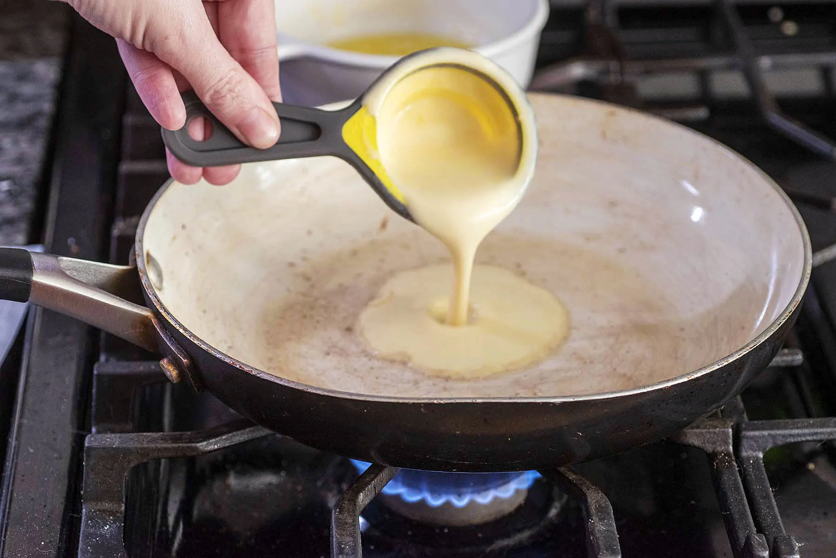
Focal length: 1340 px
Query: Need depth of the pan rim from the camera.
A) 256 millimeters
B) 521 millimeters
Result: B) 521 millimeters
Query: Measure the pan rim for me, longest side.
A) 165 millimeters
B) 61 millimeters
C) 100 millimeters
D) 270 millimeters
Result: D) 270 millimeters
